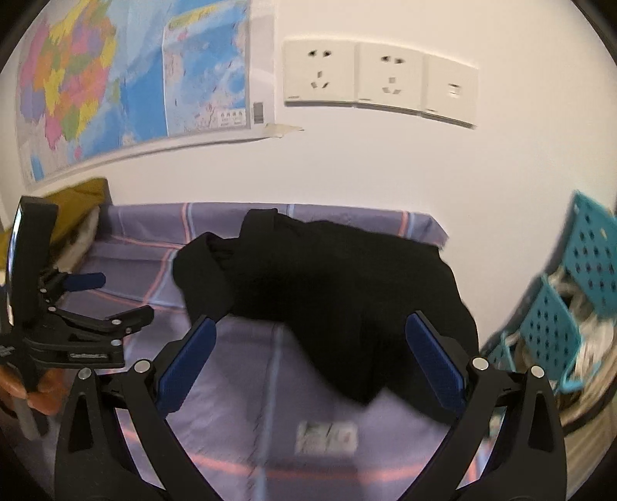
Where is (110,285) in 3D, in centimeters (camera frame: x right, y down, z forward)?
(-25.8, 4.3, 23.2)

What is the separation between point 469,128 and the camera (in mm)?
242

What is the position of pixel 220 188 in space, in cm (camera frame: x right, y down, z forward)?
(-13.4, -9.7, 33.7)

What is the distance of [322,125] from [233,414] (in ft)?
1.029

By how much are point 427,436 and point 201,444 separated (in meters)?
0.159

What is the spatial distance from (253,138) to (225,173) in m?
0.069

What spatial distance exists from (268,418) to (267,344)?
0.062 m

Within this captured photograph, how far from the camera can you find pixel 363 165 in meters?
0.300

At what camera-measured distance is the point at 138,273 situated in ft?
0.819

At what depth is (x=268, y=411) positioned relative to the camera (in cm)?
13.9

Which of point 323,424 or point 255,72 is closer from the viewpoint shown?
point 323,424

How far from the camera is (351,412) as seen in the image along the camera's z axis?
0.458 feet

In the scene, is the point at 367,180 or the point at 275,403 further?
the point at 367,180

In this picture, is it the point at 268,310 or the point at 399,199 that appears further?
the point at 399,199

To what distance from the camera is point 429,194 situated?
12.32 inches

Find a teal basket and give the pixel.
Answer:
(571, 308)

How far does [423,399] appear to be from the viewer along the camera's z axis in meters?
0.135

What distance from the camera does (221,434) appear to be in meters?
0.121

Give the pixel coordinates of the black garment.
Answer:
(339, 293)
